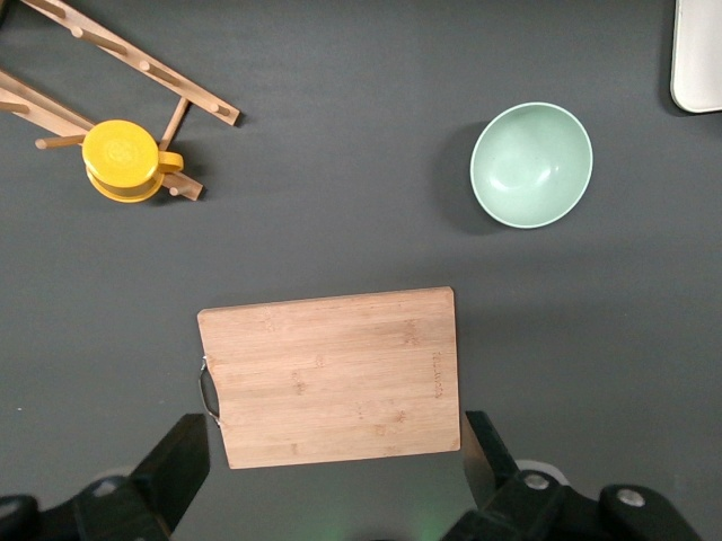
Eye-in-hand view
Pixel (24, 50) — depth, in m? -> Depth: 0.494 m.
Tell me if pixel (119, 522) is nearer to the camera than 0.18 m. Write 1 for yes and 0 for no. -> 1
